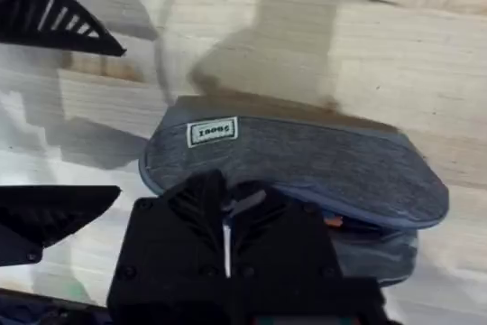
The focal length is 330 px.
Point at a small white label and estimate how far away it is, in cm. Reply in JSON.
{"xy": [214, 130], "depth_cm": 22.5}
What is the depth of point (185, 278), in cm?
10.7
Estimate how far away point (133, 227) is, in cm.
13.0
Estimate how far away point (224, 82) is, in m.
0.28
